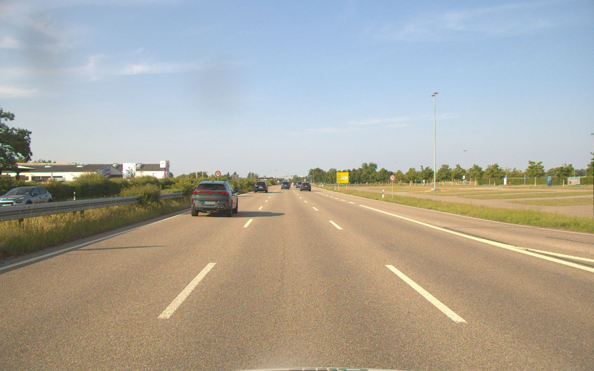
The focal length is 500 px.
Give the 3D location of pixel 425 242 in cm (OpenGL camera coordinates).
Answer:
(339, -156, -1368)

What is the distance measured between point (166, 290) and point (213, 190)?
1431 centimetres

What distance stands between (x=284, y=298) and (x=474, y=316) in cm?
242

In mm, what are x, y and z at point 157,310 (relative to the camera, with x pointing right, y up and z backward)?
(-1739, -1464, -5998)

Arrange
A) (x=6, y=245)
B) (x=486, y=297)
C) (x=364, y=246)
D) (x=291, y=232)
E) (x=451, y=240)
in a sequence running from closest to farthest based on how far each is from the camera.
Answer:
(x=486, y=297) < (x=6, y=245) < (x=364, y=246) < (x=451, y=240) < (x=291, y=232)

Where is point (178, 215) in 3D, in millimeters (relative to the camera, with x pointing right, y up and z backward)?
(-5817, -1463, -23527)

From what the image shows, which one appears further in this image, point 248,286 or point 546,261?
point 546,261

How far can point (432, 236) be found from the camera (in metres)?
15.1

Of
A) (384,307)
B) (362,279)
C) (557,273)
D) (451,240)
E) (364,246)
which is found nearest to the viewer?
(384,307)

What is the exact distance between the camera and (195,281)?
7.75m

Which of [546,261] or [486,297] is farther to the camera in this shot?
[546,261]

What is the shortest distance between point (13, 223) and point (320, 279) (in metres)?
8.06

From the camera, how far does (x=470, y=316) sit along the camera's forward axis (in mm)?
5919

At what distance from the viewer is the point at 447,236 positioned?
15254 mm

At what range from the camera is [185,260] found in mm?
10022

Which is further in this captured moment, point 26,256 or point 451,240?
point 451,240

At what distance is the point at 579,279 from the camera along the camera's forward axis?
822 cm

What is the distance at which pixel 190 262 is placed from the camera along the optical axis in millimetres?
9720

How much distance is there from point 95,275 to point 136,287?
133cm

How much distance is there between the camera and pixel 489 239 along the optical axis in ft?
47.4

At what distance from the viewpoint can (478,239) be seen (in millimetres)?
14564

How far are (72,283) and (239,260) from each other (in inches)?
132

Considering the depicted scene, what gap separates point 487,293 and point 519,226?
13935mm
